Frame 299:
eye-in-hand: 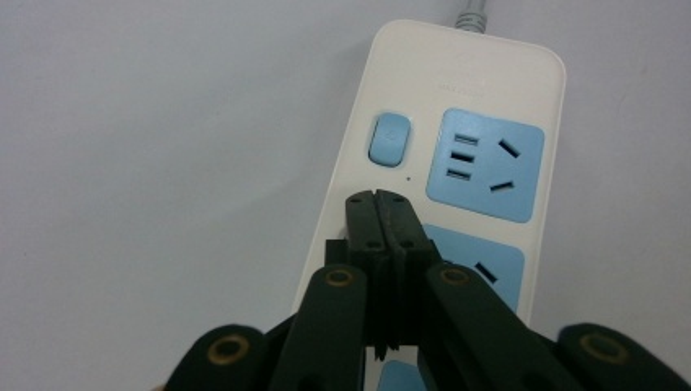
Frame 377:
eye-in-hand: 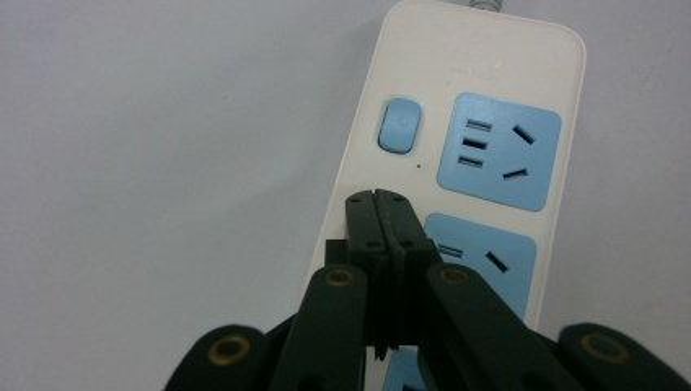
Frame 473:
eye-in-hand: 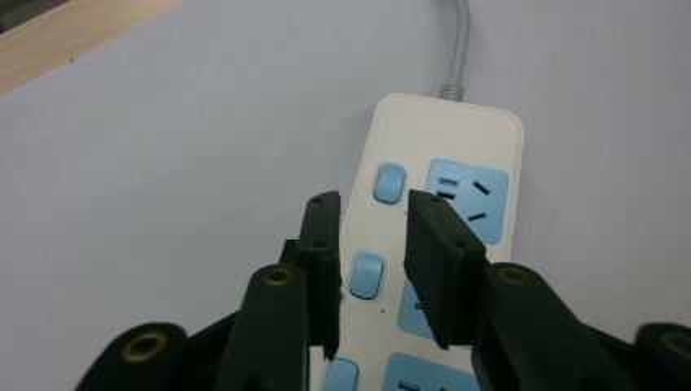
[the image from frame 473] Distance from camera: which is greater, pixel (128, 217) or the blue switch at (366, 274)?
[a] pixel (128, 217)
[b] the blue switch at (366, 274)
[a]
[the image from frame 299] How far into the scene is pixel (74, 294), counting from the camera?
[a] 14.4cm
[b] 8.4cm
[a]
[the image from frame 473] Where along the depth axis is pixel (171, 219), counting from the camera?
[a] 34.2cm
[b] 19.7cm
[b]
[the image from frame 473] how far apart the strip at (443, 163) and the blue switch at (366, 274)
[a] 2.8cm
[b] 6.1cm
[b]
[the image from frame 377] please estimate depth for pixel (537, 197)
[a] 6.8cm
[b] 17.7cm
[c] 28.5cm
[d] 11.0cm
[d]
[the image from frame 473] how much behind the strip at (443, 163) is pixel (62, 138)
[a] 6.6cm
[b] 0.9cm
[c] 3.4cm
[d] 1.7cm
[a]
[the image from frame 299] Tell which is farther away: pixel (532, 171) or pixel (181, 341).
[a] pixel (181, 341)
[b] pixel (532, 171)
[a]
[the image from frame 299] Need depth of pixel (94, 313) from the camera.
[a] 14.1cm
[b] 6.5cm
[a]
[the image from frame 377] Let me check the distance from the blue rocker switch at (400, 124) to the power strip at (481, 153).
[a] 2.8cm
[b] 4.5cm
[a]
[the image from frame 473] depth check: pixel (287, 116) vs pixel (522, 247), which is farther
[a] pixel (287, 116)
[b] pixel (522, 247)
[a]
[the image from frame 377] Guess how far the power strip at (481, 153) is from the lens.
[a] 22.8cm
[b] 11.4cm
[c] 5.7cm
[b]
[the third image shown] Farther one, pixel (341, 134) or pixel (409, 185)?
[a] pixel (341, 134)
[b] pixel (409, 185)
[a]
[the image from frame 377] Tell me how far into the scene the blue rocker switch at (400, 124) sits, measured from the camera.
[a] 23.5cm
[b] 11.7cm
[b]
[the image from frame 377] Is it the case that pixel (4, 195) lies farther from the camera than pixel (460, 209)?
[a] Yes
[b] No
[a]
